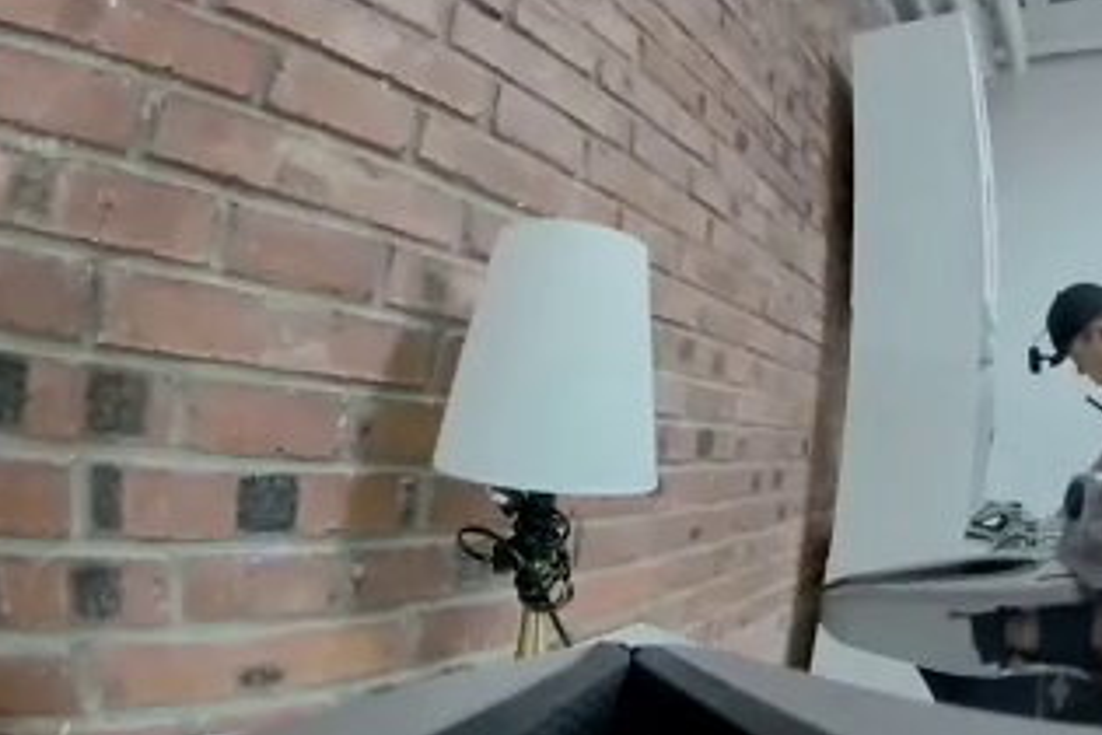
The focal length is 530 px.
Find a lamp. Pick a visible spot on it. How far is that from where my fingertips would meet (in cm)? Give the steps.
Where the fingertips would meet: at (667, 635), depth ≈ 11.0 cm
Lamp: at (551, 365), depth ≈ 32.2 cm
Forward = object depth − fingertip depth = 32.2 − 11.0 = 21.2 cm
Right of the fingertips ≈ -5.7 cm
Down from the fingertips ≈ -7.0 cm
Distance = √(forward² + right² + down²) = √(21.2² + (-5.7)² + (-7.0)²) = 23.0 cm
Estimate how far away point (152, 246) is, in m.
0.25
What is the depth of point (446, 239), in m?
0.41
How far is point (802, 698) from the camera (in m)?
0.08
